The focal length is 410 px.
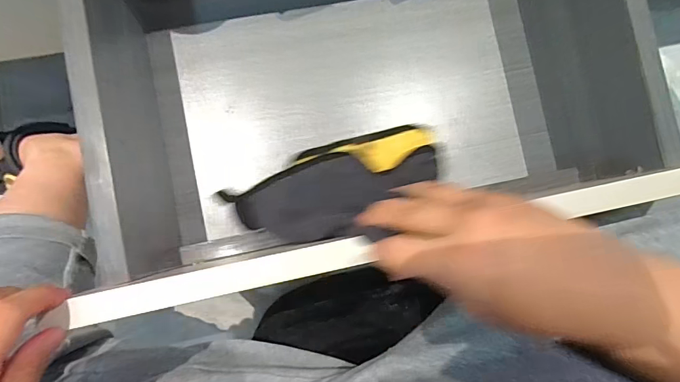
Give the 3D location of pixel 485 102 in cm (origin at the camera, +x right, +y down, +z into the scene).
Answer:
(16.5, -10.1, 46.8)

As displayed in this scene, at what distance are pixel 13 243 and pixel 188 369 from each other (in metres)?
0.232

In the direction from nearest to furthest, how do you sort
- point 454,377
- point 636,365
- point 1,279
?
point 636,365 → point 454,377 → point 1,279

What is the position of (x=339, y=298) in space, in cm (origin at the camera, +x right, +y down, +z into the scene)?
(-0.1, 13.1, 50.5)

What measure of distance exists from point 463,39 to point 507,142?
127 millimetres

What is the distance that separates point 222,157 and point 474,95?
11.32 inches

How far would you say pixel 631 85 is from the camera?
1.158 ft

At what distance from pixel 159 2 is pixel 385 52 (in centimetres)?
25.0

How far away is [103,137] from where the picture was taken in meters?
0.296

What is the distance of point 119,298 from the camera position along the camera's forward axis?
0.252 m

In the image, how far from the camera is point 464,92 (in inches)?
18.35

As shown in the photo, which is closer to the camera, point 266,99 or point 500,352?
point 500,352

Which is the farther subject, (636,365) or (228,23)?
(228,23)

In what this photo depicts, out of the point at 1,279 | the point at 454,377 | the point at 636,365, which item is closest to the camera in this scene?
the point at 636,365

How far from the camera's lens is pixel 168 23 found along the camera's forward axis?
453 mm

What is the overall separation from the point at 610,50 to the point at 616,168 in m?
0.106

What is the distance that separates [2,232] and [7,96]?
15.38 inches

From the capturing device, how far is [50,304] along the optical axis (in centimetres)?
23.7

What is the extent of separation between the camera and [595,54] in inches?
15.24

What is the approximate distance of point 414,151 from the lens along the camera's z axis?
1.075 ft

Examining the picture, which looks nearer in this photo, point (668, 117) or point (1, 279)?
point (668, 117)

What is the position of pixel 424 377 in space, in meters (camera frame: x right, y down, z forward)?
(0.068, 0.150, 0.332)

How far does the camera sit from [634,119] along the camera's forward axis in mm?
355
